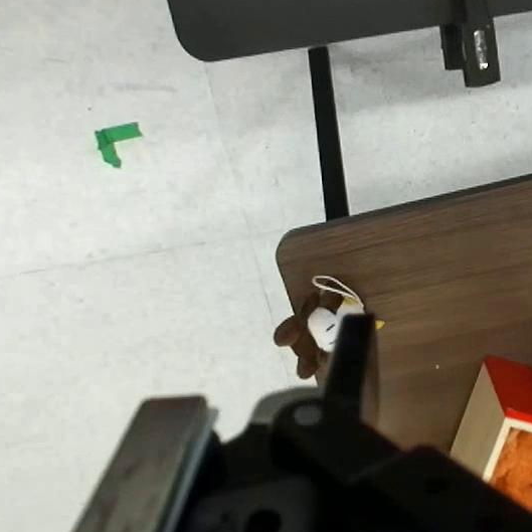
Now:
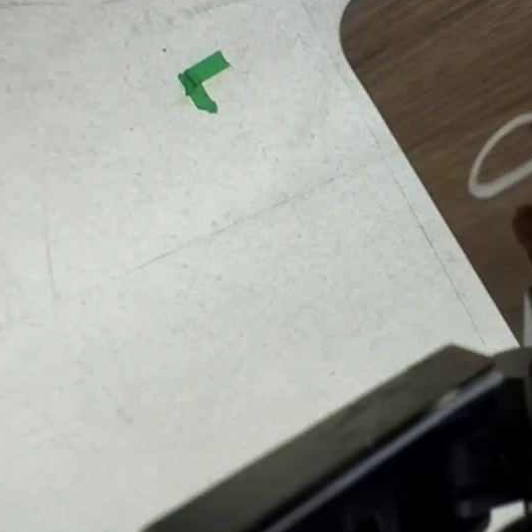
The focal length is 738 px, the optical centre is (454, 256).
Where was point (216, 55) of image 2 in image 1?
[133, 125]
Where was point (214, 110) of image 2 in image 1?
[118, 165]
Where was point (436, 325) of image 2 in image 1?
[258, 377]
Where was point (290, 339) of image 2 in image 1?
[129, 364]
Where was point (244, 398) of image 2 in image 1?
[71, 408]
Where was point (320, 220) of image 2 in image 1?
[184, 272]
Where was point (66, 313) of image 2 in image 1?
out of view
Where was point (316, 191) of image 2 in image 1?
[187, 248]
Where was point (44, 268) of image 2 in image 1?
out of view
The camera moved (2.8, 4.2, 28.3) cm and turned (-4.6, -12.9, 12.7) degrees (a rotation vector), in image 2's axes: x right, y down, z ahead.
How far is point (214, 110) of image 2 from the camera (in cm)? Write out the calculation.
Match in image 1: (118, 165)
Lens distortion: small
Without the rotation = (118, 165) rotated by (4.6, 12.9, -12.7) degrees = (283, 167)
Shift in x = 283 − 214 = 69 px
Pixels from centre = 283 − 454 = -171 px
Depth = (focal length × move right − pixels from centre × move ahead) ÷ shift = (738 × 2.8 − (-171) × 28.3) ÷ 69 = (2066.4 − (-4839.3)) ÷ 69 = 6905.7 ÷ 69 = 100.1 cm
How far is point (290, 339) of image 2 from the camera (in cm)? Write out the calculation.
Match in image 1: (129, 364)
Lens distortion: small
Without the rotation = (129, 364) rotated by (4.6, 12.9, -12.7) degrees = (336, 345)
Shift in x = 336 − 290 = 46 px
Pixels from centre = 336 − 454 = -118 px
Depth = (focal length × move right − pixels from centre × move ahead) ÷ shift = (738 × 2.8 − (-118) × 28.3) ÷ 46 = (2066.4 − (-3339.4)) ÷ 46 = 5405.8 ÷ 46 = 117.5 cm
